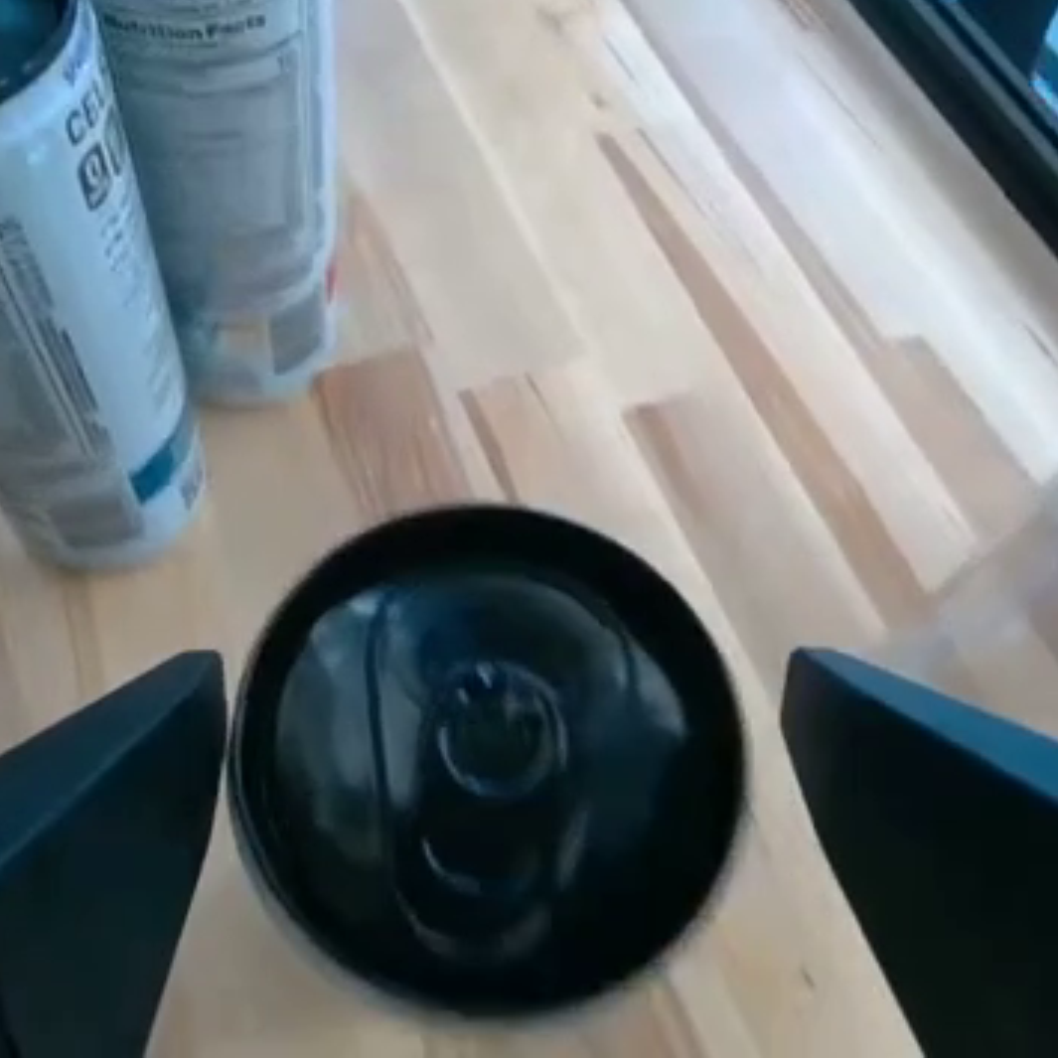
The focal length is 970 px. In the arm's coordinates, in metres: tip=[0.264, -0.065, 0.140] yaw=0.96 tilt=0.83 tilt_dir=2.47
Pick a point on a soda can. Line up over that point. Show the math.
Soda can: at (219, 46)
Going straight down, the gripper lands at: (430, 867)
Offset right in the picture ~ -0.049 m
Offset up in the picture ~ 0.129 m
Picture right, in the arm's axes = (cos(yaw), sin(yaw)) = (cos(0.96), sin(0.96)) = (0.574, 0.819)
Picture up, in the arm's axes = (-sin(yaw), cos(yaw)) = (-0.819, 0.574)
Move = offset right * picture right + offset up * picture up = -0.049 * (0.574, 0.819) + 0.129 * (-0.819, 0.574) = (-0.134, 0.034) m
New position = tip + move = (0.264, -0.065) + (-0.134, 0.034) = (0.130, -0.031) m
Distance to move = sqrt((-0.134)**2 + 0.034**2) = 0.138 m
Lined up before moving (within 0.02 m)? 0.138 >= 0.02, so no
